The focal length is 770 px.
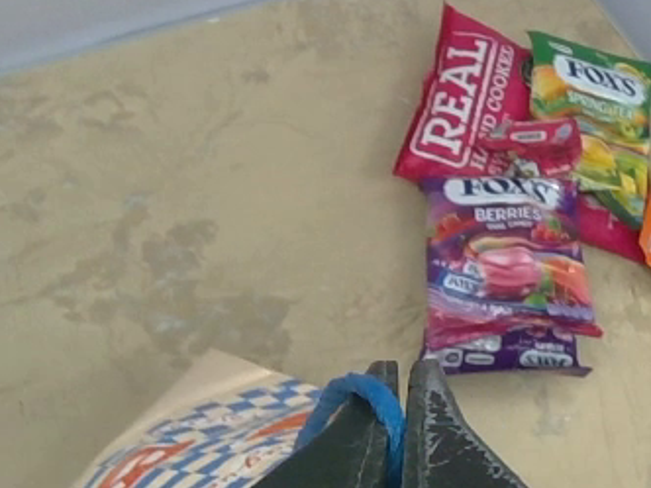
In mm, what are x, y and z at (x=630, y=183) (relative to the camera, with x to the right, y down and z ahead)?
(275, -55, 657)

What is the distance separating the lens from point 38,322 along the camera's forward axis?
55.7cm

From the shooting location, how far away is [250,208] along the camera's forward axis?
0.625 meters

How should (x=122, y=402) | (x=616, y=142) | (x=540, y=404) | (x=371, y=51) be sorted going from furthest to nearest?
(x=371, y=51)
(x=616, y=142)
(x=540, y=404)
(x=122, y=402)

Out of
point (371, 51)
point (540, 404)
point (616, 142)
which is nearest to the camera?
point (540, 404)

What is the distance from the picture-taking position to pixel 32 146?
61.4cm

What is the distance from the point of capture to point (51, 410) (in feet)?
1.747

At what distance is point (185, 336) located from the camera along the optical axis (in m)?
0.571

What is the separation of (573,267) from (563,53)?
209mm

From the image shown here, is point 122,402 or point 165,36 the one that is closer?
point 122,402

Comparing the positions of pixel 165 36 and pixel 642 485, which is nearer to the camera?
pixel 642 485

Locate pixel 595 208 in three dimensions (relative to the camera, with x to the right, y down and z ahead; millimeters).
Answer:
(242, -32, 661)

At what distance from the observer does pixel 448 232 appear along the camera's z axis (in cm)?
58.7

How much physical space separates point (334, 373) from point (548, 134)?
0.260 metres

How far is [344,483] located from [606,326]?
0.606 metres

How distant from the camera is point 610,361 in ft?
2.053

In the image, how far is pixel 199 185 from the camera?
2.056ft

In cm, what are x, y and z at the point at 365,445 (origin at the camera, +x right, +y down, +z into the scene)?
(0.5, 2.6, 9.8)

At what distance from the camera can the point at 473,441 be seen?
9.8 cm

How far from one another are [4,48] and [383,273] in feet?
1.119

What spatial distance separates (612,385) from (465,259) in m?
0.178

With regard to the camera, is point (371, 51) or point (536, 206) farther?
point (371, 51)

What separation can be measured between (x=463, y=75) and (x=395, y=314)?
0.219 meters
